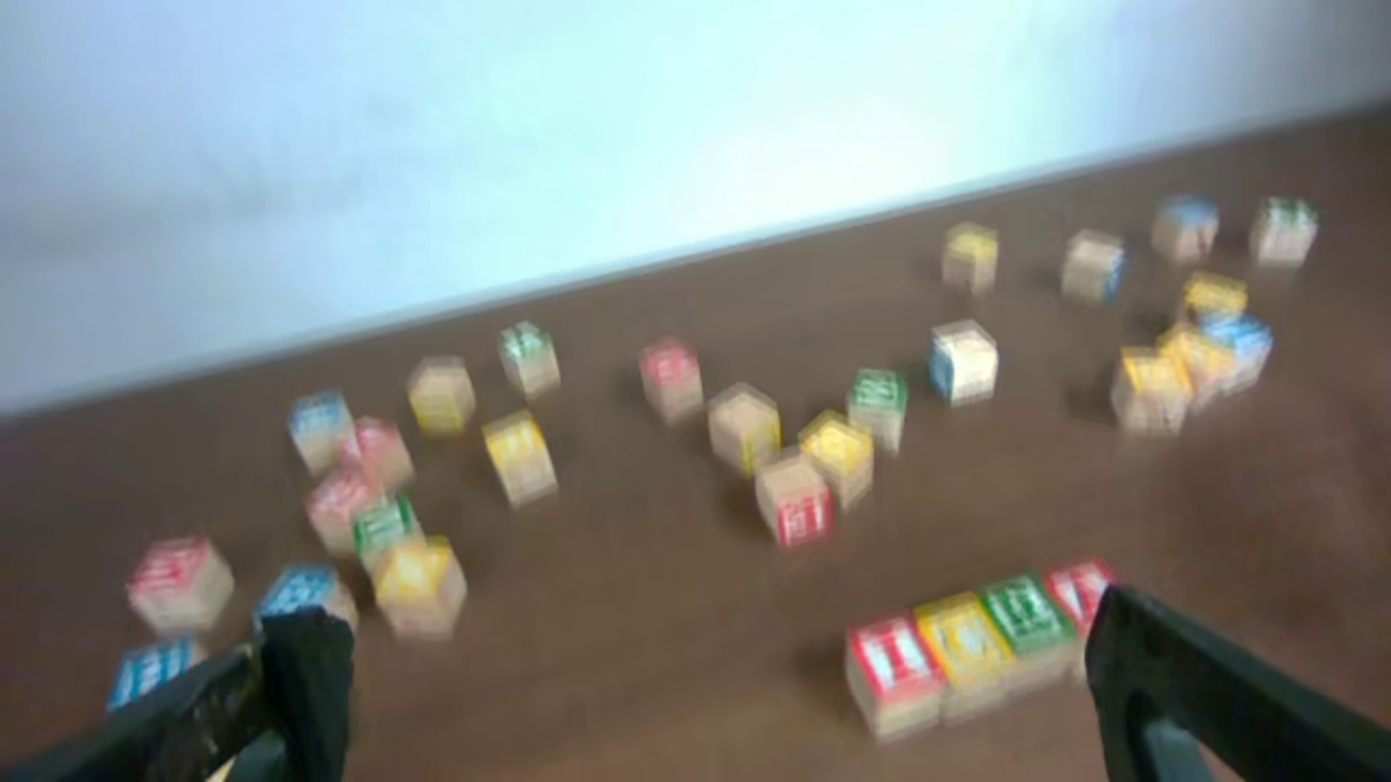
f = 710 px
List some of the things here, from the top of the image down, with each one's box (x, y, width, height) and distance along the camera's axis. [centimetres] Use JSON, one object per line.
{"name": "yellow letter block", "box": [948, 224, 50, 41], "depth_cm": 56.0}
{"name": "yellow letter block", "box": [1182, 272, 66, 43], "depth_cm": 47.3}
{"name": "green letter block", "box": [502, 321, 48, 40], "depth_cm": 51.0}
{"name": "yellow letter block", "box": [1158, 324, 79, 84], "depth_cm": 41.9}
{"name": "yellow letter block", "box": [1121, 348, 72, 47], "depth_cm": 41.7}
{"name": "yellow letter block", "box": [409, 356, 67, 78], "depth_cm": 47.8}
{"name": "green letter block", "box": [850, 369, 56, 42], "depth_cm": 42.9}
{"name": "yellow letter block", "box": [709, 384, 71, 92], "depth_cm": 41.8}
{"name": "yellow letter block", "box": [800, 411, 74, 69], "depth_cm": 39.2}
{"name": "yellow letter block", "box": [485, 413, 63, 61], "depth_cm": 42.1}
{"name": "yellow letter block", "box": [374, 537, 93, 102], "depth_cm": 34.6}
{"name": "green letter block", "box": [980, 576, 96, 80], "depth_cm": 30.3}
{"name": "yellow letter block", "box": [915, 593, 98, 98], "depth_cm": 29.8}

